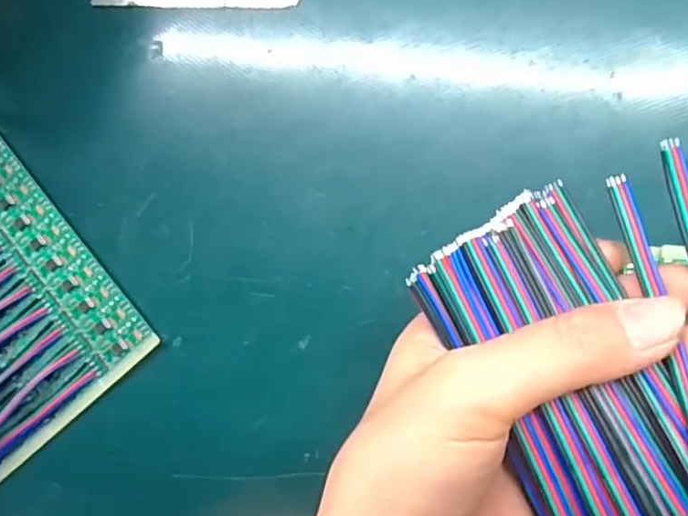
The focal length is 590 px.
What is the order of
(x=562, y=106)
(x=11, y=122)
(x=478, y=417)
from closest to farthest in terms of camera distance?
(x=478, y=417) → (x=562, y=106) → (x=11, y=122)

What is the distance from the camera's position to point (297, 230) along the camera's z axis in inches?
10.02

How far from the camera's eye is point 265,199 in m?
0.26

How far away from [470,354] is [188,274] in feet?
0.48

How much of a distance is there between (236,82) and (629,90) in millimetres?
166

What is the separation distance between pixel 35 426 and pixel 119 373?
43 millimetres

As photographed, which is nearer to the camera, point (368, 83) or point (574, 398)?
point (574, 398)

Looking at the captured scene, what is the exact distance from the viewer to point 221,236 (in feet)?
0.85

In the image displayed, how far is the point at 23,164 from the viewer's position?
10.48 inches

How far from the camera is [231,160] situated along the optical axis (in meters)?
0.26

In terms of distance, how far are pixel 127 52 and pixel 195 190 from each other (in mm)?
73

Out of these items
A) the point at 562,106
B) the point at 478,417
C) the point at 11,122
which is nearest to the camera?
the point at 478,417

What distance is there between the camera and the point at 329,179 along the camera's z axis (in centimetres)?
25.3

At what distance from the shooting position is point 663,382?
16.3 centimetres

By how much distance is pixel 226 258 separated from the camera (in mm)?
258

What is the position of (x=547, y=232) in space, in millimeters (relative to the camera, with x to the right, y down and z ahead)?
(64, -8, 183)

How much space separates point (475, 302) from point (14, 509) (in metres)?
0.22

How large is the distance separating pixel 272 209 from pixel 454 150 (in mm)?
82

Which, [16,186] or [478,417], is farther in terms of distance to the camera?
[16,186]

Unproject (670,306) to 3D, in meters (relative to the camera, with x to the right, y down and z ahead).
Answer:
(0.088, 0.013, 0.157)

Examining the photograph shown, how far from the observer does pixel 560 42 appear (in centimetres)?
24.7

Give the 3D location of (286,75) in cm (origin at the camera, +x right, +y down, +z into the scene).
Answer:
(-2.5, -7.9, 25.5)
